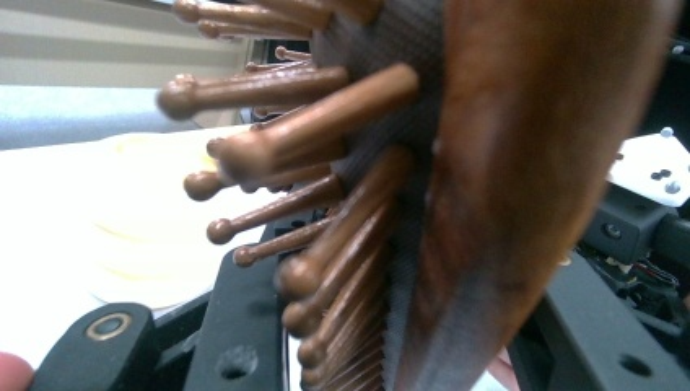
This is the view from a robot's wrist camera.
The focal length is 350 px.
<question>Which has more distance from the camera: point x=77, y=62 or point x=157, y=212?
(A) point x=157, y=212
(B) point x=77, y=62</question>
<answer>B</answer>
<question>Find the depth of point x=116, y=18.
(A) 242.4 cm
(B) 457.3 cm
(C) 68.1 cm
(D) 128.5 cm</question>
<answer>D</answer>
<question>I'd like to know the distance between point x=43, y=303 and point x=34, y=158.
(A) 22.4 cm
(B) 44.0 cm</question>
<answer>A</answer>
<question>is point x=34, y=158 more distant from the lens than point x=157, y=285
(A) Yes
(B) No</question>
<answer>A</answer>
